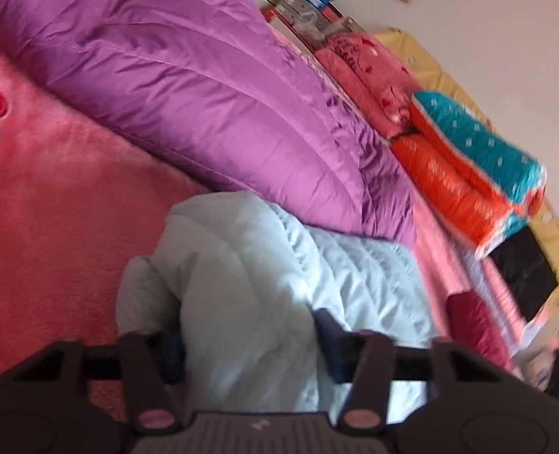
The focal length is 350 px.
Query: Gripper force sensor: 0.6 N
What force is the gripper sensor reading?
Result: 0.6 N
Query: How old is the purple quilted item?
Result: I can't tell its age from the photo.
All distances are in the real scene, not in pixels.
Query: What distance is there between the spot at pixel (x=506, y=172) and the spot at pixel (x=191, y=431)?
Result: 130.0 cm
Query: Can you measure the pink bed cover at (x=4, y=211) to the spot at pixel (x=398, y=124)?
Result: 149.1 cm
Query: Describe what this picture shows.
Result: A gripper at the bottom of the view is at a bunched-up pale blue quilted cloth on a pink plush surface, with a puffy purple quilted item beside it and colorful folded fabrics or cushions in the background.
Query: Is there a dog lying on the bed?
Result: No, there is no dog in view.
